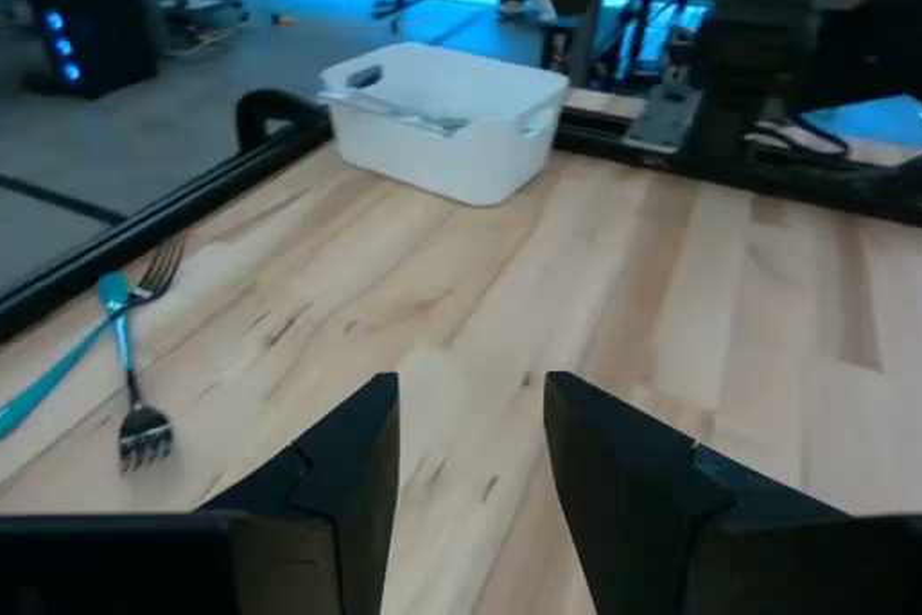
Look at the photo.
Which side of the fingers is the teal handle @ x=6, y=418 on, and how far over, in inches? left by 9.3 in
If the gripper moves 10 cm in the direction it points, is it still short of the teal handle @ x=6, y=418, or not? yes
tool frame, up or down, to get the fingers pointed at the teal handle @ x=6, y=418 down
